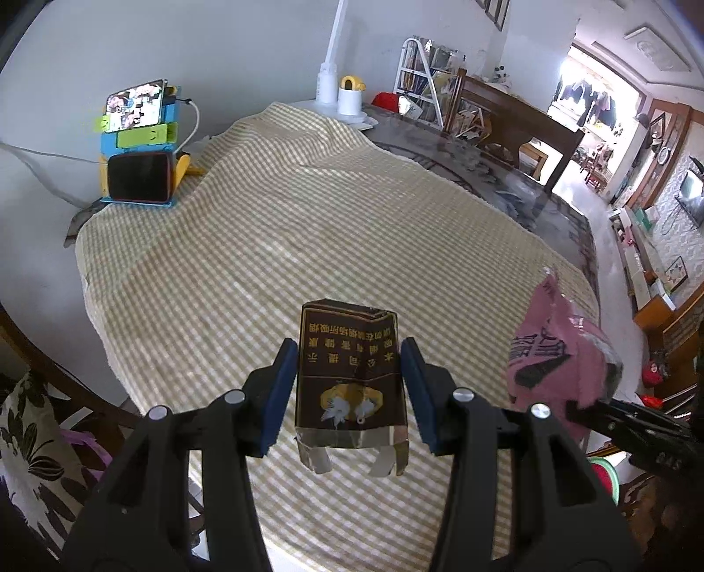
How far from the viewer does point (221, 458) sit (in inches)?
2.00

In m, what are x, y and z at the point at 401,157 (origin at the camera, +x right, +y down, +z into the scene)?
(0.104, -0.243, 0.515)

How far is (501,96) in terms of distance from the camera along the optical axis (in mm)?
562

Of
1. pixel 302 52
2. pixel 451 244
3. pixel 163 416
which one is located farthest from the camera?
pixel 302 52

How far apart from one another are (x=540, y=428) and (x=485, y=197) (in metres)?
0.51

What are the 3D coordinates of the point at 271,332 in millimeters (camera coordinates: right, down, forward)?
(-77, 55, 253)

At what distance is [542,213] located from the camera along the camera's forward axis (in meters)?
0.49

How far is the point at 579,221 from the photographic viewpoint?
0.52m

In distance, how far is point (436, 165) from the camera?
0.53m

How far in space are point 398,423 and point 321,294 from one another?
204mm

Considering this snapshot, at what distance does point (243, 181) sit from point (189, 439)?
41.4 centimetres

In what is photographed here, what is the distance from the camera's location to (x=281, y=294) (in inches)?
11.12

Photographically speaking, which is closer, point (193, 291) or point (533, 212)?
point (193, 291)

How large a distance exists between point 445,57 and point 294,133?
1.24m

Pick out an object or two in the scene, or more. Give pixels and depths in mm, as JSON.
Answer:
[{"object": "yellow-and-white checked cloth", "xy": [308, 229], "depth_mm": 348}]

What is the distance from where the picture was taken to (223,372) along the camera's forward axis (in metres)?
0.22

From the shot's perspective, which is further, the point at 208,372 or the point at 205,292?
the point at 205,292

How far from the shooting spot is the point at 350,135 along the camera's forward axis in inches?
20.17
